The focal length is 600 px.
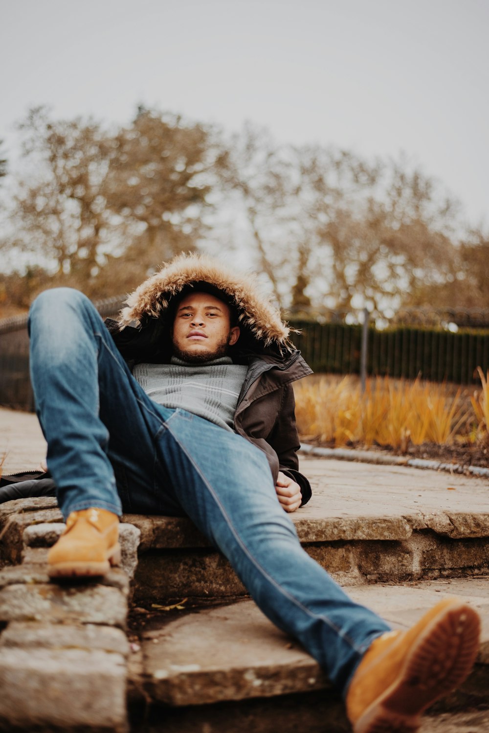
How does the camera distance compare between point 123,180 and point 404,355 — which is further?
point 123,180

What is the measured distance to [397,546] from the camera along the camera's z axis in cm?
229

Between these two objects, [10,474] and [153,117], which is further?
[153,117]

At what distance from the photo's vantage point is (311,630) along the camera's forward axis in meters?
1.46

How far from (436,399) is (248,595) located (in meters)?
3.96

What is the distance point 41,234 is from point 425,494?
1423cm

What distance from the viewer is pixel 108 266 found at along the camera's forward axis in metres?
15.9

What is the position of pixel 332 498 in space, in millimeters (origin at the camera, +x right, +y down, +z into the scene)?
(389, 586, 2668)

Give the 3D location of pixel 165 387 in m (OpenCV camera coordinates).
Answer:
(-0.30, 0.08, 2.29)

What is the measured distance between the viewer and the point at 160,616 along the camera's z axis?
178 cm

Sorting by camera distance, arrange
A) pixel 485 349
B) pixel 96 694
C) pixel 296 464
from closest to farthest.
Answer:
pixel 96 694 → pixel 296 464 → pixel 485 349

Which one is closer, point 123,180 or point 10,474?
point 10,474

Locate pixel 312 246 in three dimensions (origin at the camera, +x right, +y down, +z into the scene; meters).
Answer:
(2.07, -3.66, 18.44)

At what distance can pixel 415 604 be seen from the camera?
1954 mm

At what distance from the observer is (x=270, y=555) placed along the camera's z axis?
1.56m

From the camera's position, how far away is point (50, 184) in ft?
49.6

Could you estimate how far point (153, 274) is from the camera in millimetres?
2504

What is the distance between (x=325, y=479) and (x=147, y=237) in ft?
49.1

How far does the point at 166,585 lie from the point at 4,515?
58cm

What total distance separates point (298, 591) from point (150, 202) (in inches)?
658

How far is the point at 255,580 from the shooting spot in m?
1.56

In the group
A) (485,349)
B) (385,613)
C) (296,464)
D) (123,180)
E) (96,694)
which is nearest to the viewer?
(96,694)

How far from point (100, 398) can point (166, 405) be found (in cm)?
29
